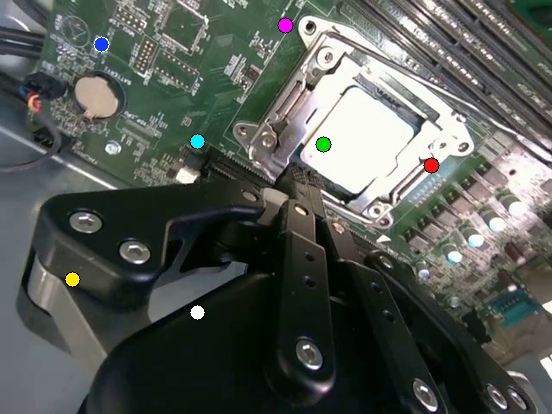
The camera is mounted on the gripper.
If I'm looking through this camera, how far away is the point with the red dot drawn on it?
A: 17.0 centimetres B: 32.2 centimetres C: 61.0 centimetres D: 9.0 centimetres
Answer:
A
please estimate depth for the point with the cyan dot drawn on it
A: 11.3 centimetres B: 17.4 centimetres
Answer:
B
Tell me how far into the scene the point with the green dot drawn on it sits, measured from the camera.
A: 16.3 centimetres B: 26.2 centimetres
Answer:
A
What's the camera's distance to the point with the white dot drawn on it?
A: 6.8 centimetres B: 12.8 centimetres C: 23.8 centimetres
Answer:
A
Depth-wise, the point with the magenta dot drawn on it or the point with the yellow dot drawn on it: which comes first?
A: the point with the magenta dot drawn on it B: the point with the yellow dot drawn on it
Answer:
B
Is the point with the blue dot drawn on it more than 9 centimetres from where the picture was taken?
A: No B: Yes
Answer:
B
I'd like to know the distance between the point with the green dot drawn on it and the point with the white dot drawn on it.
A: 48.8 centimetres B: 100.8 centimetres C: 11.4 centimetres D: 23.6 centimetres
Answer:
C
